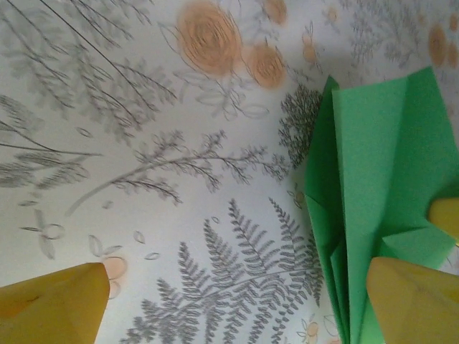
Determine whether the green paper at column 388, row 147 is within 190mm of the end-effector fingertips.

yep

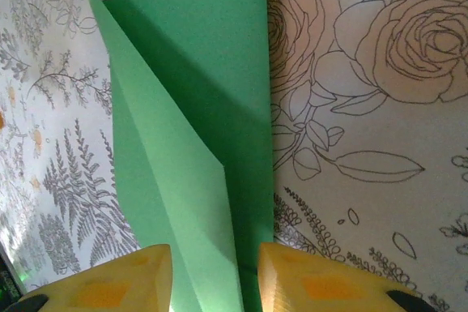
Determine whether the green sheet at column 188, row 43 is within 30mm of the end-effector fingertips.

nope

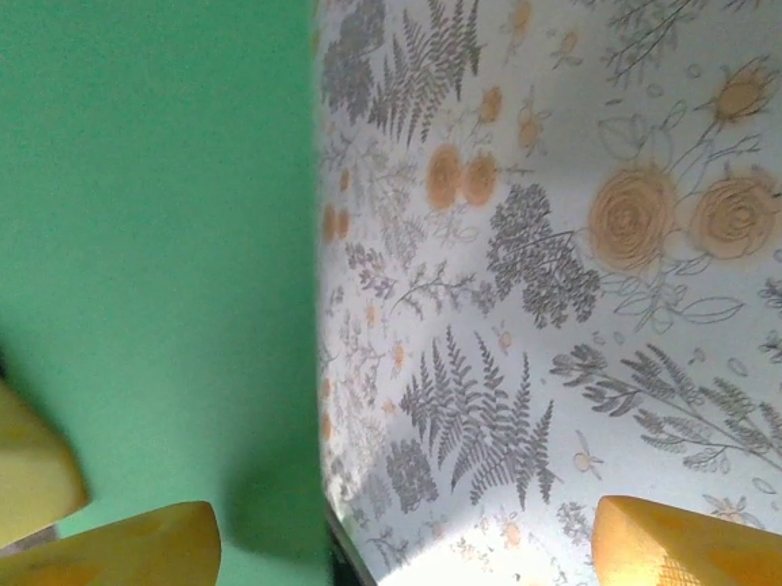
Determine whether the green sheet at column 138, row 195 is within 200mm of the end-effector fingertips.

yep

